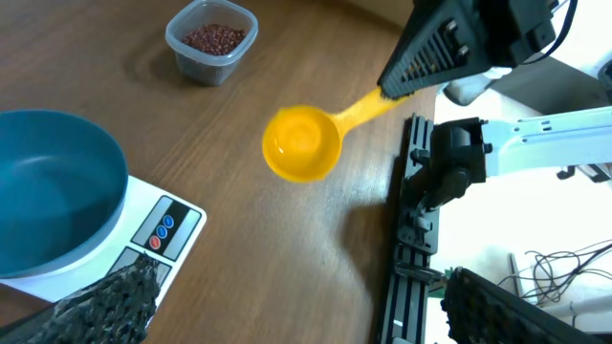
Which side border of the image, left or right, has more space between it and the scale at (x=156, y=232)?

right

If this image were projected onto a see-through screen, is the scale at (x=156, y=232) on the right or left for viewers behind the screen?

right

